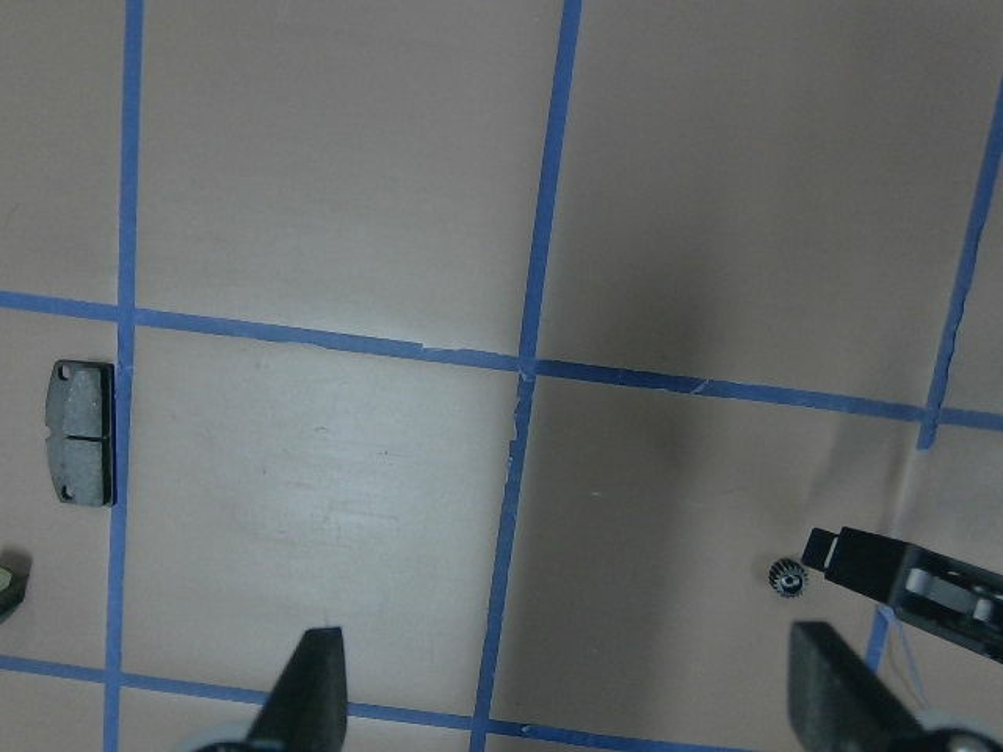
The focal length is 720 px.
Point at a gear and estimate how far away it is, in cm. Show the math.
Position in the image: (789, 578)
Edges: (774, 564), (801, 591)
Size in pixels = sqrt((801 - 774)^2 + (591 - 564)^2) = 38 px
Real size: about 2.5 cm
Depth = focal length * real size / size in pixels = 720 * 2.5 / 38 = 47.4 cm
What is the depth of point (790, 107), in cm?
40.2
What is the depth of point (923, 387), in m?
0.43
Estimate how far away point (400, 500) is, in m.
0.45
